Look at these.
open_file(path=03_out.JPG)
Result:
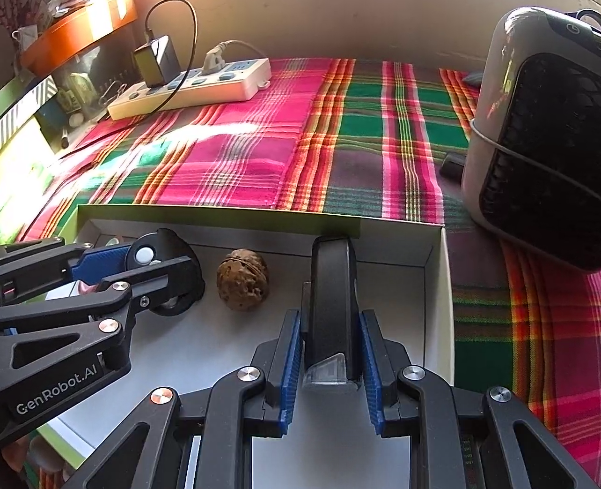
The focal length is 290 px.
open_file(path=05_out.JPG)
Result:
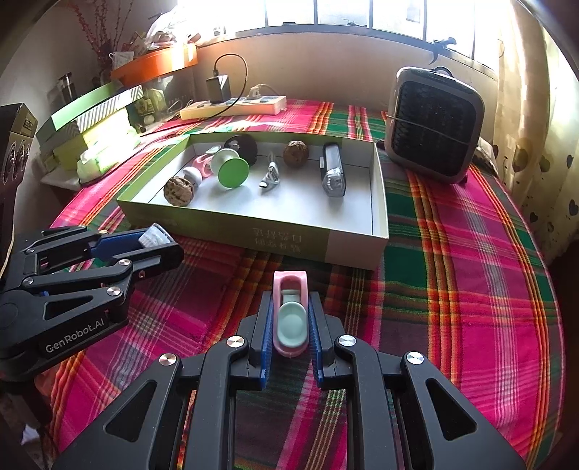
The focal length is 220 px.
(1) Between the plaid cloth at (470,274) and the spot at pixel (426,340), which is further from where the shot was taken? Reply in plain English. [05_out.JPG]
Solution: The plaid cloth at (470,274), it's more distant.
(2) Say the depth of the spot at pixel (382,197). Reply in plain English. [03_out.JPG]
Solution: Estimated at 0.173 m.
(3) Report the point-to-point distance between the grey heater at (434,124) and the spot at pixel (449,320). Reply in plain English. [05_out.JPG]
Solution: Looks like 0.199 m.
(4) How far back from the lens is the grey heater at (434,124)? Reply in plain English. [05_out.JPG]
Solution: Roughly 0.179 m from the viewpoint.
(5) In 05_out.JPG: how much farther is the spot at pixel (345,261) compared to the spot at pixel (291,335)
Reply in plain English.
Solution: by 0.052 m
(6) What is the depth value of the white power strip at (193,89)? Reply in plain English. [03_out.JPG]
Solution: Depth: 0.282 m.
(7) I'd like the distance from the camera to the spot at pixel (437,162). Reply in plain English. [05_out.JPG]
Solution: It's roughly 0.204 m from the lens.
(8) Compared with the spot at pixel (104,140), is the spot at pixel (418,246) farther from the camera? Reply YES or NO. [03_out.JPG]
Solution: NO.
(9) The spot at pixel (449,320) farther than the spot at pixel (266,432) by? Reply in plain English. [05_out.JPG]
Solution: Just about 0.033 m.
